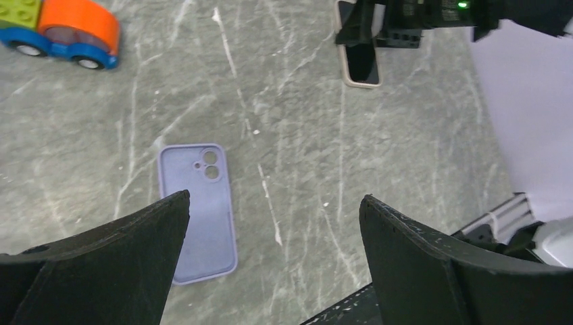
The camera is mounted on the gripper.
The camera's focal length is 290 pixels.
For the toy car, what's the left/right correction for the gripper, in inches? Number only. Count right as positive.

-8

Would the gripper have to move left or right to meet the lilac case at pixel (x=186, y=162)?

left

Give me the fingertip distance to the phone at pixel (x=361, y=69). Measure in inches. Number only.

16

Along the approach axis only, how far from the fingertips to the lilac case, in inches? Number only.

5

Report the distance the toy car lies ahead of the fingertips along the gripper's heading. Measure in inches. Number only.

7

